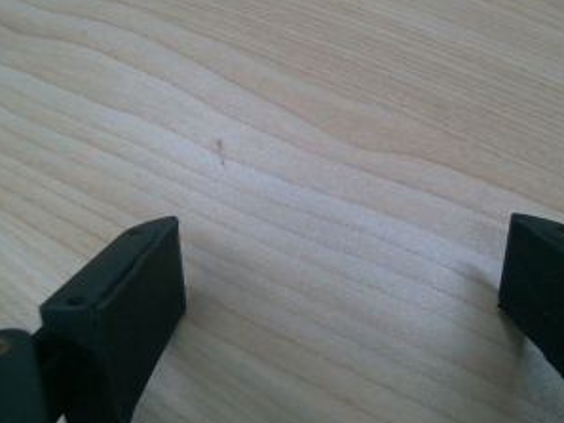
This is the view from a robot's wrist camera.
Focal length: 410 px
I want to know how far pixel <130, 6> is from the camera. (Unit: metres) Somewhere near 0.16 m.
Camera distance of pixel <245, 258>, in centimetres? That's 11 cm.
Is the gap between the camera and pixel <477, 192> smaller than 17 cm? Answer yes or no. Yes
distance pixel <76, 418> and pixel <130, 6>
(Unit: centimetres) Just about 15 cm.
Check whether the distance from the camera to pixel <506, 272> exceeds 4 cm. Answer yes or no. Yes
